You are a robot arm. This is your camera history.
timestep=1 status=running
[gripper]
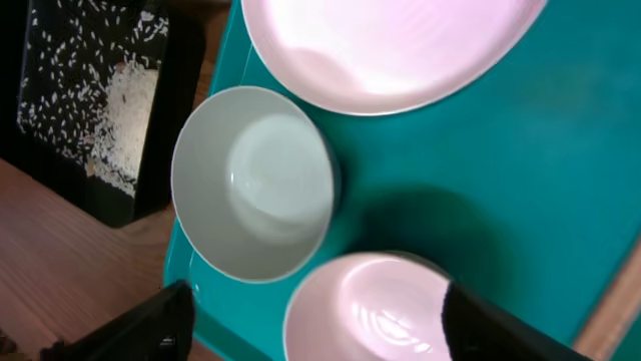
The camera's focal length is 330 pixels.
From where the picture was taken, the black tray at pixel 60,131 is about 344 millimeters away.
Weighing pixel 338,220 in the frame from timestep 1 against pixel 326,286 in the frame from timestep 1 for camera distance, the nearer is pixel 326,286 in the frame from timestep 1.
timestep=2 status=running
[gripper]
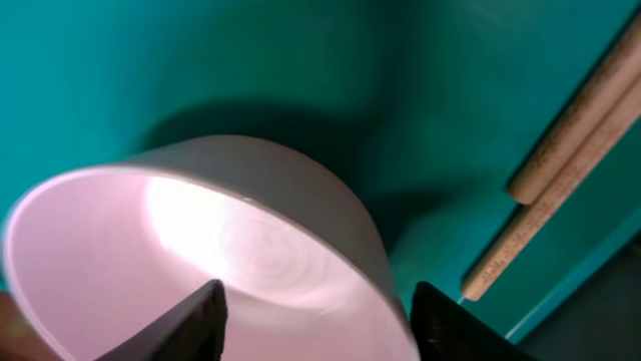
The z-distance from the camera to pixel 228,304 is 136 millimeters.
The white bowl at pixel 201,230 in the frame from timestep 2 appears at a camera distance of 127 millimeters.
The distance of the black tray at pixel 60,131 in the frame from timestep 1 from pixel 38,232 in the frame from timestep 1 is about 133 millimeters.
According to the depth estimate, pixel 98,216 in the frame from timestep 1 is 270 millimeters from the camera.
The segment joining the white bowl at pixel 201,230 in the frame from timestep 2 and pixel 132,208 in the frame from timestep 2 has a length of 26 millimeters.
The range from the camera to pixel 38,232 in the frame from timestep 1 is 382 millimeters.
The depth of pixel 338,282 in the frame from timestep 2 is 125 millimeters.
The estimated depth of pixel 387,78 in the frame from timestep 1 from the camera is 202 millimeters.
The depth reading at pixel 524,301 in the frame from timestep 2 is 115 millimeters.
